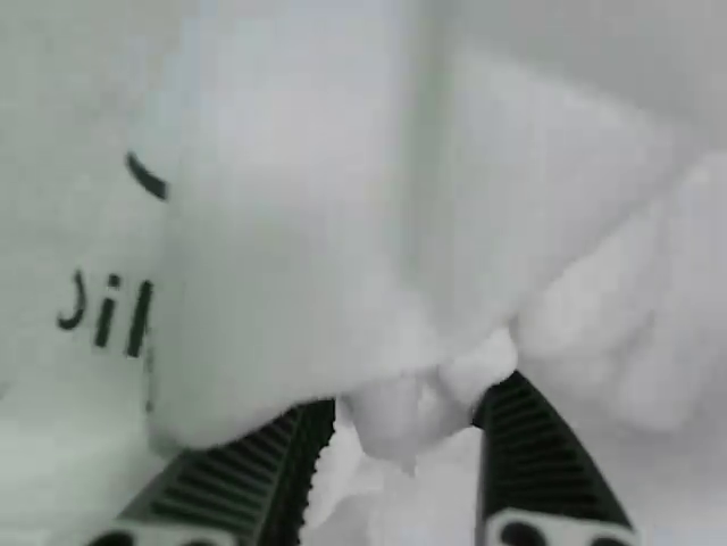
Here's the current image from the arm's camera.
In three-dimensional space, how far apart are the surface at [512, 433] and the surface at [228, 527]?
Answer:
about 6.1 centimeters
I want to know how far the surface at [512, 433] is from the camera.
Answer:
about 11.1 centimeters
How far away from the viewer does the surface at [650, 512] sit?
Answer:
about 17.9 centimeters
